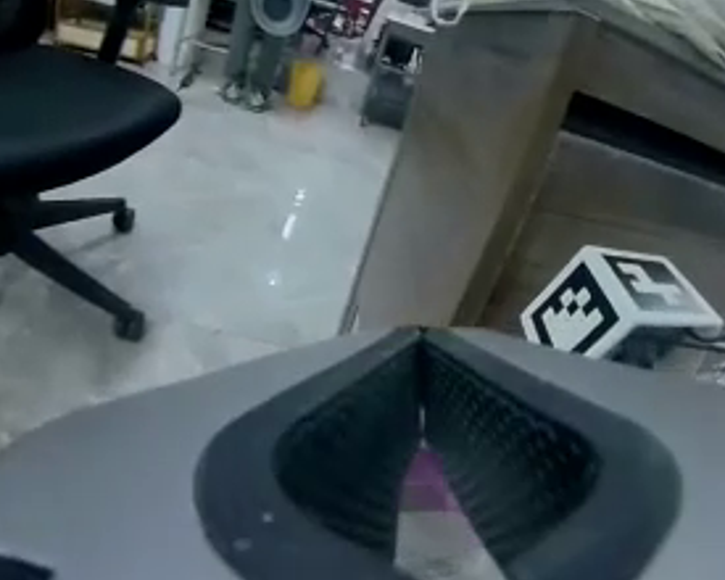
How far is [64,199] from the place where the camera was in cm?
99.9

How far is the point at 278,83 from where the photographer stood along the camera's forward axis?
8.243ft

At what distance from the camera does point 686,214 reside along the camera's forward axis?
0.975 feet

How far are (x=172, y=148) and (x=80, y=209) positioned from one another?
708 mm

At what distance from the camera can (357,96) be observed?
2792mm

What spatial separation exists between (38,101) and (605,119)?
77.0 cm

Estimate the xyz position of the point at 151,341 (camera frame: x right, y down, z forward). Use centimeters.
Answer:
(-41.8, 12.2, 80.5)

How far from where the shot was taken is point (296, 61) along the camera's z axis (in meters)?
2.35

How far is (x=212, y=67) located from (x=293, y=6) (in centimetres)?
113.0

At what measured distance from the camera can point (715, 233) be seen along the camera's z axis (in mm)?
315

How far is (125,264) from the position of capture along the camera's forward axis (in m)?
0.93

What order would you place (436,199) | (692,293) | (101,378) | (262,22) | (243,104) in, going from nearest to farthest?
(692,293) → (436,199) → (101,378) → (262,22) → (243,104)

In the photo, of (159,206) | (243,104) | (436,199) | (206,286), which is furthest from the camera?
(243,104)

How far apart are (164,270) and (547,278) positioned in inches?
35.56

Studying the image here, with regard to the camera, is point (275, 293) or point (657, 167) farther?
point (275, 293)

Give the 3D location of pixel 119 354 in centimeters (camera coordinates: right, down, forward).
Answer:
(-45.8, 14.8, 75.5)

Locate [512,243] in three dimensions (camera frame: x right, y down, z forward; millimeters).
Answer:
(114, -31, 295)

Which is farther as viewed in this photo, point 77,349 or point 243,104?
point 243,104

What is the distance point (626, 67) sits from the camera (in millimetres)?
211

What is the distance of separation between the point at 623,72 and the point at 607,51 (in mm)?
22

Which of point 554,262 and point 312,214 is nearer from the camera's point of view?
point 554,262

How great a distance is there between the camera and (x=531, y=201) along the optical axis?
0.897ft

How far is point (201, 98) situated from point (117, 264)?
148.1 centimetres
